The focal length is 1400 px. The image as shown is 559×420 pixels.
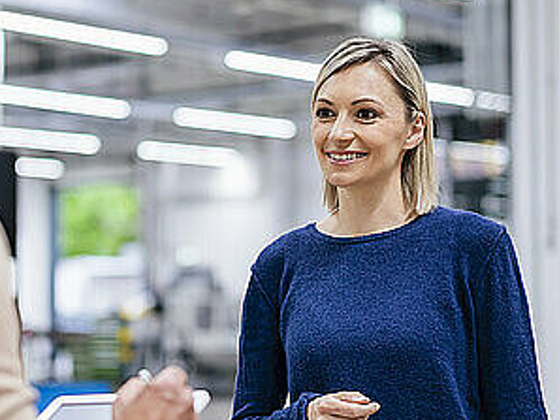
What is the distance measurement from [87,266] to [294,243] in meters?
23.0

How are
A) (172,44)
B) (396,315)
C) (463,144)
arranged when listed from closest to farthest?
(396,315) → (463,144) → (172,44)

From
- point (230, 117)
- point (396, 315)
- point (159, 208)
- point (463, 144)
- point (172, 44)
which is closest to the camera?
point (396, 315)

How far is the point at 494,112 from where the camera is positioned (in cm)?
846

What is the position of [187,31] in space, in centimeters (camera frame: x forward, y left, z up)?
(1552, 102, 199)

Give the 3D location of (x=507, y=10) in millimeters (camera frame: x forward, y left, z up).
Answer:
(8535, -1369, 1202)

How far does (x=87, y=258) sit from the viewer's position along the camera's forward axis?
24.7m

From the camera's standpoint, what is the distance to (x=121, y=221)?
2473 centimetres

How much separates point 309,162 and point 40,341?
4559 millimetres

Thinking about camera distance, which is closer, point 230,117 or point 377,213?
point 377,213

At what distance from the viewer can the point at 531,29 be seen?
8.47m

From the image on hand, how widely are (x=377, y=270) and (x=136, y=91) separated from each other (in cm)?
1656

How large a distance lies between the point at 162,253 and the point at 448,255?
61.9 feet

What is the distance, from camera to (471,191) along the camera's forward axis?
8.41 metres

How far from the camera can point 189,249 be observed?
21.9 m

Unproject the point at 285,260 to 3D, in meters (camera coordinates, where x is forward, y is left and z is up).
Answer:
(2.04, -0.01, -0.07)

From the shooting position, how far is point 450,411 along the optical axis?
73.5 inches

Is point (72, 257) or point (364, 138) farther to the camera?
point (72, 257)

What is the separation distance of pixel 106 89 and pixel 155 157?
7.46ft

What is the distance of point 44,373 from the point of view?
18.2 m

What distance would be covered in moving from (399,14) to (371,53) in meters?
7.52

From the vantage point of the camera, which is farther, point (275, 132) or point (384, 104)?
point (275, 132)

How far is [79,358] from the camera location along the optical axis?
1808 cm
